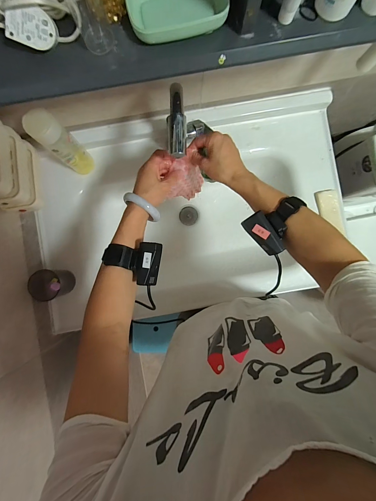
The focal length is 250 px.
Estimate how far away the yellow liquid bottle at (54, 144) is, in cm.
55.7
